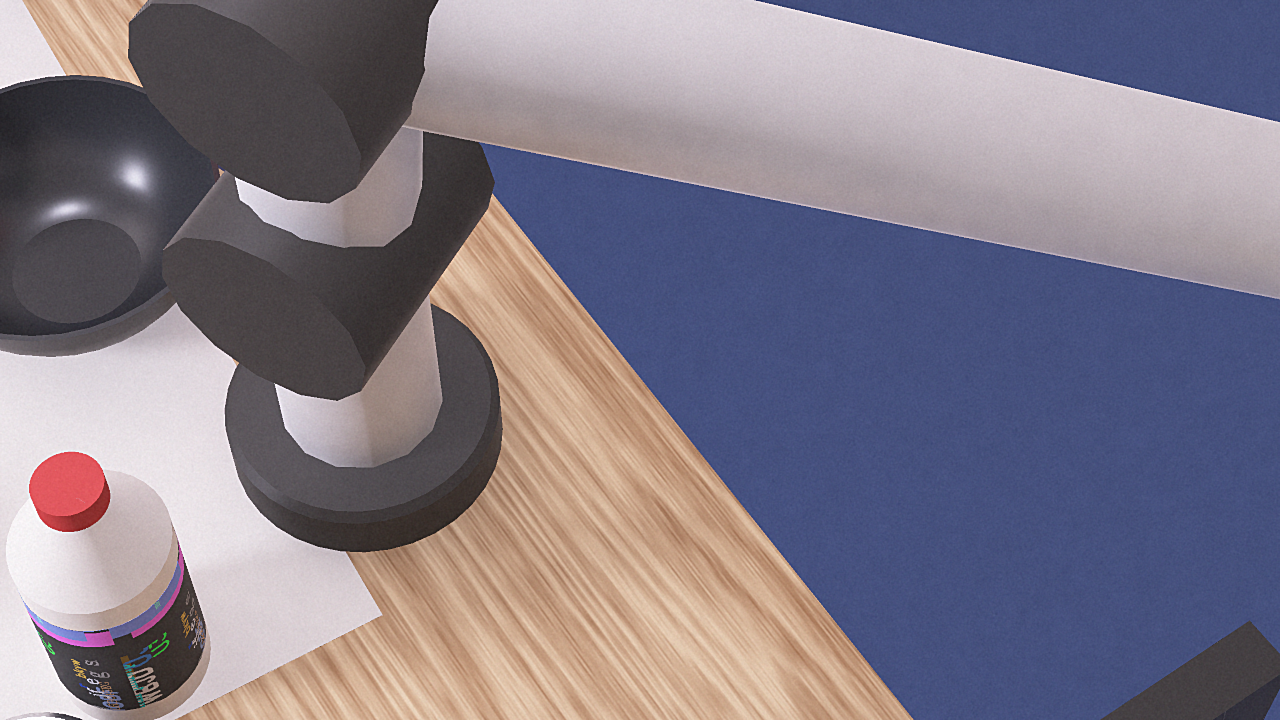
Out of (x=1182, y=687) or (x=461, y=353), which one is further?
(x=461, y=353)

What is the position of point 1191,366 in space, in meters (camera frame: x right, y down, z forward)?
(0.522, 0.006, 2.241)

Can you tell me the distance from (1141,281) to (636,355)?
1.629 feet

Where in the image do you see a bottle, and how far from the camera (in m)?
(108, 590), 0.966 m

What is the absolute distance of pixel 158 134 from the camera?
1.191 meters

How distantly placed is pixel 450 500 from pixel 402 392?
0.220 feet

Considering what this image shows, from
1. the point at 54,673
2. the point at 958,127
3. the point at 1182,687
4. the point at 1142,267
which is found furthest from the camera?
the point at 54,673

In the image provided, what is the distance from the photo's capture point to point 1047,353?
2.249 meters

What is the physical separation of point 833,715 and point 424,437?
0.227m

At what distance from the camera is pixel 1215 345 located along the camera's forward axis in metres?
2.254

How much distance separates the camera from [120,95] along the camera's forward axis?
46.75 inches

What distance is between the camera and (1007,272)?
2301mm

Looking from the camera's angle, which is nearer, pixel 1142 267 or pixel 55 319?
pixel 1142 267

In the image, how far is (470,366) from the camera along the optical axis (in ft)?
3.675

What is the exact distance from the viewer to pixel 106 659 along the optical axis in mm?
1002

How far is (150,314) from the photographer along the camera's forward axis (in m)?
1.118

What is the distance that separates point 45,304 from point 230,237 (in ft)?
0.907

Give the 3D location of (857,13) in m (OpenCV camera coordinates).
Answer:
(0.228, -0.363, 2.484)
